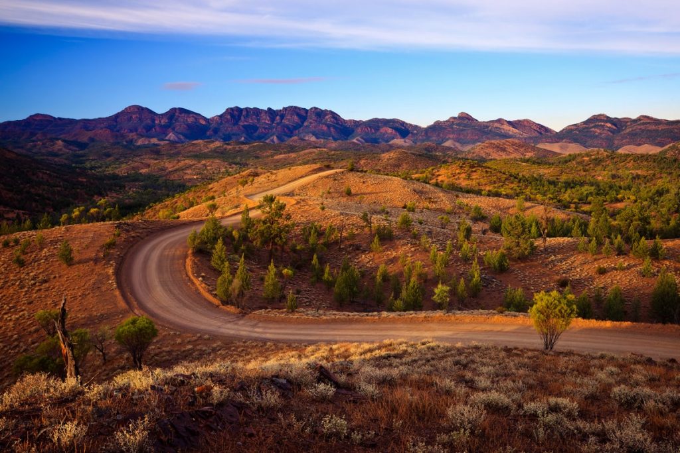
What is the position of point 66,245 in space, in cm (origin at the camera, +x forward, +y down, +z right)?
(3020, 163, -2319)

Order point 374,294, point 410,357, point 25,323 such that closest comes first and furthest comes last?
1. point 410,357
2. point 25,323
3. point 374,294

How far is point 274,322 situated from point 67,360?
12.2 m

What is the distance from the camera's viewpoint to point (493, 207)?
6925 centimetres

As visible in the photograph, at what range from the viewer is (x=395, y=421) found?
7172 millimetres

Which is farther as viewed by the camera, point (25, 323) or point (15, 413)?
point (25, 323)

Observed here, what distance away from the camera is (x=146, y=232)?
132 ft

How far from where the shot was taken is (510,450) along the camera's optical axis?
6129 millimetres

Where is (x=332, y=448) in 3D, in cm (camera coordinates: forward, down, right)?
(609, 379, -13)

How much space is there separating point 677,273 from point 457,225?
24910 mm

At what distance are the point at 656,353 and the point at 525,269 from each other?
21.9 meters

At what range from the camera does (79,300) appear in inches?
999

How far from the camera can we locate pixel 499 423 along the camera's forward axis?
7406mm

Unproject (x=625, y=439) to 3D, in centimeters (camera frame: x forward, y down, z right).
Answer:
(657, 393, 527)

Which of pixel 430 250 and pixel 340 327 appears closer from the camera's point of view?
pixel 340 327

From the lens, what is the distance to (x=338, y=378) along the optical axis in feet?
33.3

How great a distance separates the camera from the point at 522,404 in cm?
879

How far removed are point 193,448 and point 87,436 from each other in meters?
1.70

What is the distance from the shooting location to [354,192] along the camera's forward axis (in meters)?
69.2

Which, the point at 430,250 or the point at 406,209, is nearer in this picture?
the point at 430,250

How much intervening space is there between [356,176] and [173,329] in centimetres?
5676

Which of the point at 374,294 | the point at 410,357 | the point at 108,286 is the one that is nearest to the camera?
the point at 410,357

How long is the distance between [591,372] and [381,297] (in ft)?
65.5
